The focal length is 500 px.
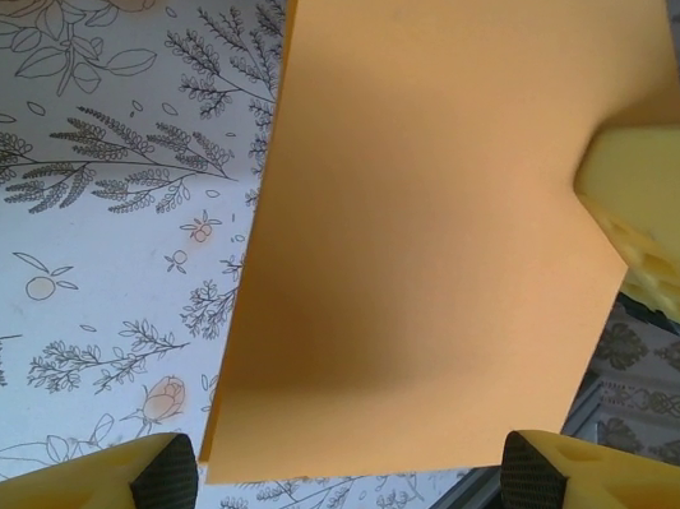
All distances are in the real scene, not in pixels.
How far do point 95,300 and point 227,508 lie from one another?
0.382ft

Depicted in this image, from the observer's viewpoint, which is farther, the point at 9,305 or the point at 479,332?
the point at 9,305

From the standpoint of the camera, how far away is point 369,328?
0.321ft

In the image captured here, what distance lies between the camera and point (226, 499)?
0.22m

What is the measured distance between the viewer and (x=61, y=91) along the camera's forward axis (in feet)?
0.55

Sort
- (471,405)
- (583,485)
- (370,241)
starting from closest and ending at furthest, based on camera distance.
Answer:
(583,485) < (370,241) < (471,405)

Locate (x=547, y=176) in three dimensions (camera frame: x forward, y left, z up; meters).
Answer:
(0.106, -0.044, 0.016)

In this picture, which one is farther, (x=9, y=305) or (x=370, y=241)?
(x=9, y=305)

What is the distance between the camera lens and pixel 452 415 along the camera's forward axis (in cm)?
11.4

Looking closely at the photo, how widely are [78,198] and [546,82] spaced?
0.493 ft

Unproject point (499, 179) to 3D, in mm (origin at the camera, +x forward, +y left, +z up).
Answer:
(101, -32, 15)

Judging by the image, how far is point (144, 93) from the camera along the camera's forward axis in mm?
187

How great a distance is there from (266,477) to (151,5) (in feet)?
0.57

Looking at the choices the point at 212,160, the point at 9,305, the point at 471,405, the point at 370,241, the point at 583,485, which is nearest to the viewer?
the point at 583,485

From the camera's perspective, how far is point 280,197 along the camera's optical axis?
84 millimetres

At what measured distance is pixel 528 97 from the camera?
0.10 m

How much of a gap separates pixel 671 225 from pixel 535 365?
4.4 centimetres

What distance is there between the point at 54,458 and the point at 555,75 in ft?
0.62

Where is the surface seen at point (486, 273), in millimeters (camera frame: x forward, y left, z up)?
(106, -31, -4)

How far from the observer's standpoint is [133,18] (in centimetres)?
18.3

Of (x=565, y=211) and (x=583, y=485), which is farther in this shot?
(x=565, y=211)

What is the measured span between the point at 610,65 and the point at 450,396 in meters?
0.08

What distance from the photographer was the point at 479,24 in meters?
0.09
